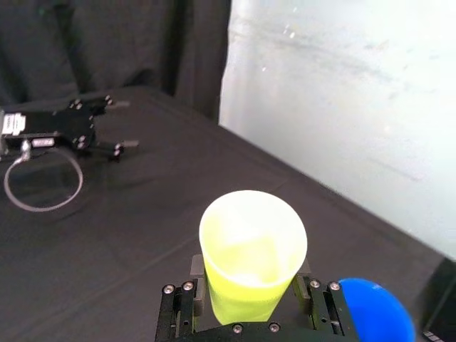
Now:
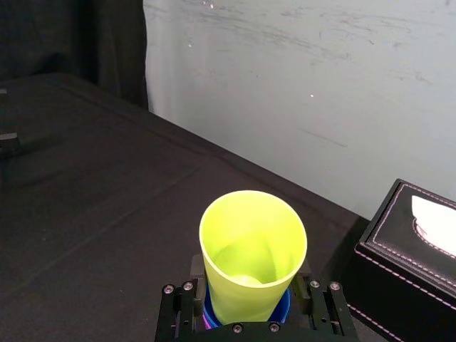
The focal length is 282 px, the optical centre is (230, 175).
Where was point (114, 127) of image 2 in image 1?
[197, 140]
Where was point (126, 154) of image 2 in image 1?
[210, 167]
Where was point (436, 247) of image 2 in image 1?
out of view
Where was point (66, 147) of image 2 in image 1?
[157, 156]
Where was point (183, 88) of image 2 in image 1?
[251, 108]
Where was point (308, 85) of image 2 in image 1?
[384, 116]
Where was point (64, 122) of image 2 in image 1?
[153, 132]
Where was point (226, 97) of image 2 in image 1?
[294, 120]
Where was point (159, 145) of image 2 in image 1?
[239, 162]
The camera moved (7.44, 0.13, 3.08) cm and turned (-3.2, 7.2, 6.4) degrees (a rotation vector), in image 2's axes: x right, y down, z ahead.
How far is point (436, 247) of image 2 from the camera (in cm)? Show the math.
Same point in image 1: out of view, so can't triangulate
Depth: about 24.1 cm
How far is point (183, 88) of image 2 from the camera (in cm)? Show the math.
Same point in image 1: (251, 108)
Lens distortion: small
With the camera's turn undone = (251, 108) rotated by (3.2, -7.2, -6.4) degrees = (207, 91)
Shift in x = 207 - 183 = 24 px
Pixels from centre = 207 - 230 = -23 px
Depth = (focal length * move right - pixels from centre * move ahead) / shift = (282 * 7.44 - (-23) * 3.08) / 24 = (2098.08 - (-70.84)) / 24 = 2168.92 / 24 = 90.4 cm
